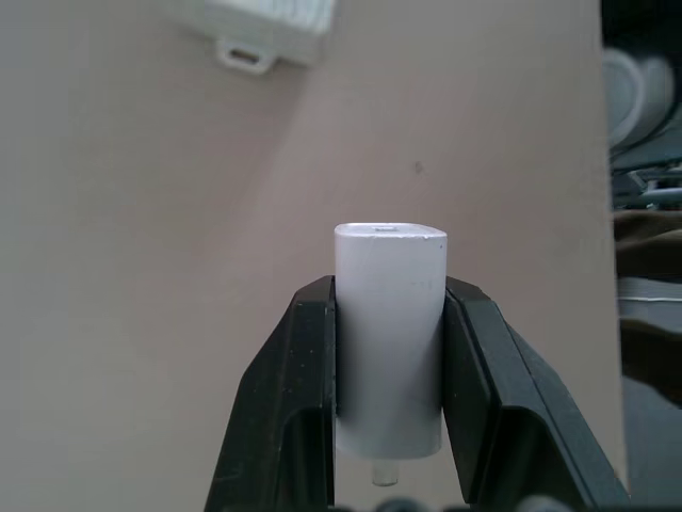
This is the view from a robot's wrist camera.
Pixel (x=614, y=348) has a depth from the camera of 9 inches.
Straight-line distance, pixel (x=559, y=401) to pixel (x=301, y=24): 5 inches.
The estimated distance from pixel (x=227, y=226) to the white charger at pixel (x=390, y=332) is 5 inches.
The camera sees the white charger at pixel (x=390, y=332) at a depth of 3 inches.
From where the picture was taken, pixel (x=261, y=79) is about 7 inches away.
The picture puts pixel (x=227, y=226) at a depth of 7 inches.
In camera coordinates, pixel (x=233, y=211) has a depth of 7 inches.
